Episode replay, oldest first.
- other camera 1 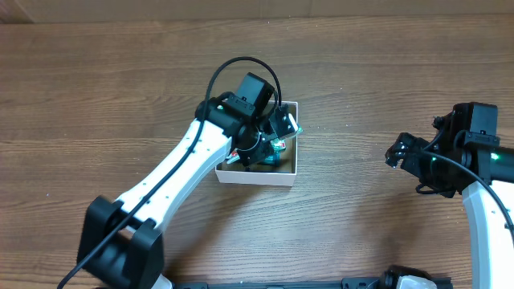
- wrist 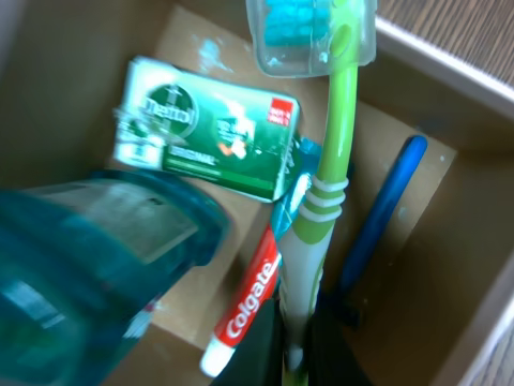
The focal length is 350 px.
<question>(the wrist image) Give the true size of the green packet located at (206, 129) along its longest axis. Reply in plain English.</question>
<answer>It's 0.089 meters long.</answer>
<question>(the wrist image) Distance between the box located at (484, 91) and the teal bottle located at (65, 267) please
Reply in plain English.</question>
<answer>0.124 meters or so.</answer>
